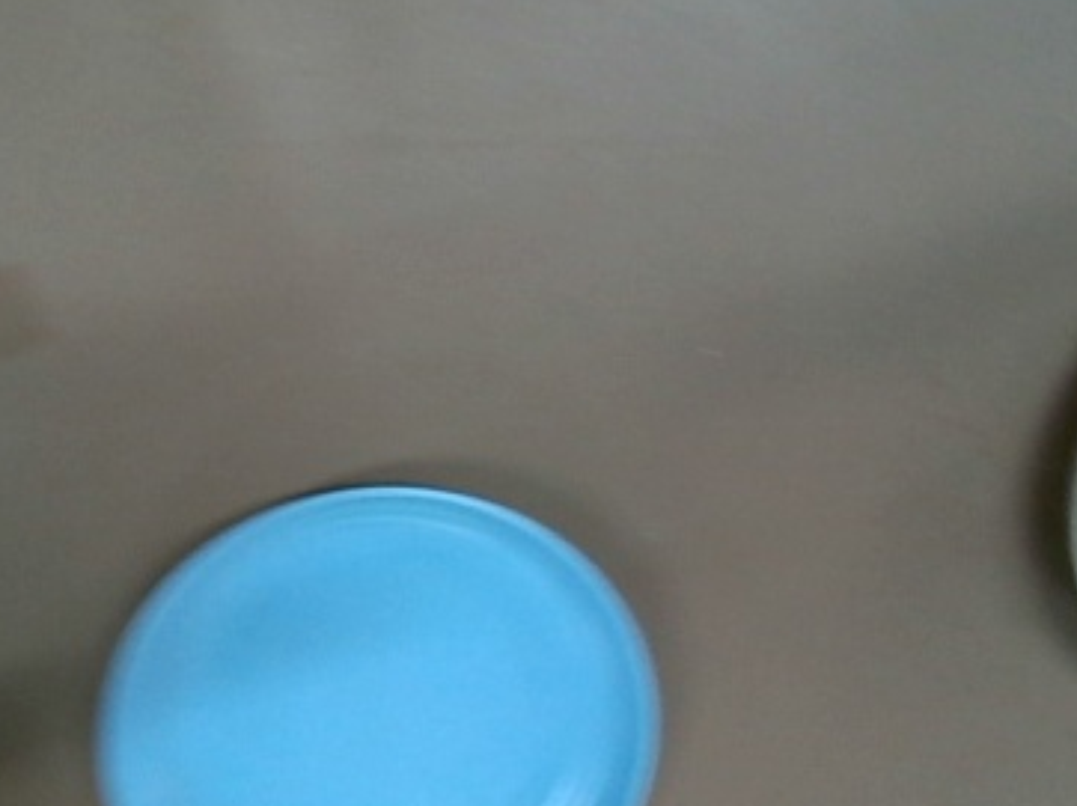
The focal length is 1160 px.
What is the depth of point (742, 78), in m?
0.398
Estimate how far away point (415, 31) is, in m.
0.380
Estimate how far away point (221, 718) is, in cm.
42.2
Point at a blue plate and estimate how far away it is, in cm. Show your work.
Position in the image: (376, 750)
Edges: (99, 734), (656, 734)
Span in the image = 656 - 99 = 557 px
Physical span ≈ 20.3 cm
Distance from the camera = focal length × physical span / span in the image = 1160 × 20.3 / 557 = 42.3 cm
